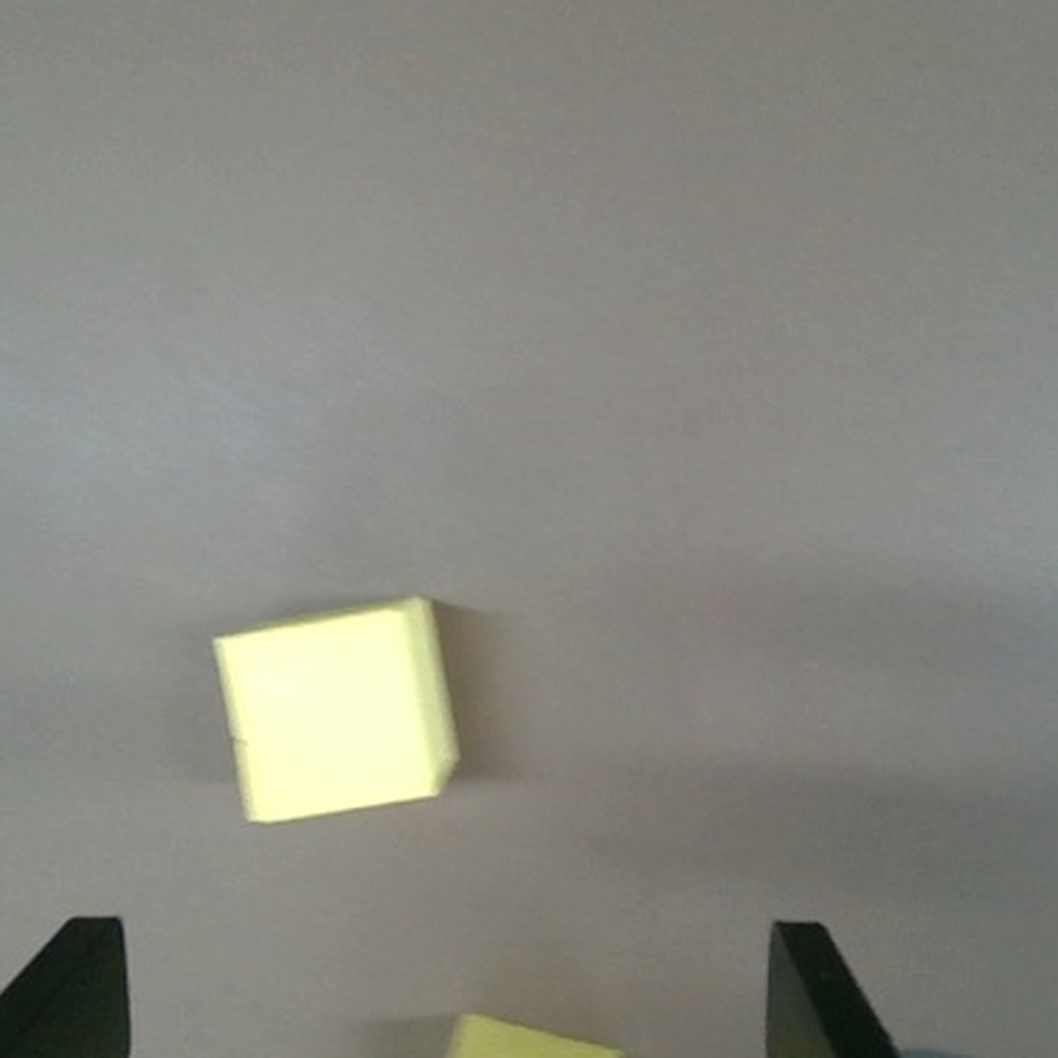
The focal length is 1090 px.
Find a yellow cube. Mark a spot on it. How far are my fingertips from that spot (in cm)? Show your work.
Where the fingertips would meet: at (447, 984), depth ≈ 16.4 cm
Yellow cube: at (333, 699), depth ≈ 35.5 cm
Forward = object depth - fingertip depth = 35.5 - 16.4 = 19.1 cm
Right of the fingertips ≈ -4.9 cm
Down from the fingertips ≈ -2.1 cm
Distance = √(forward² + right² + down²) = √(19.1² + (-4.9)² + (-2.1)²) = 19.8 cm
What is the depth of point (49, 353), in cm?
41.5
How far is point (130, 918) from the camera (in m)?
0.425
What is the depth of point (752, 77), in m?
0.396
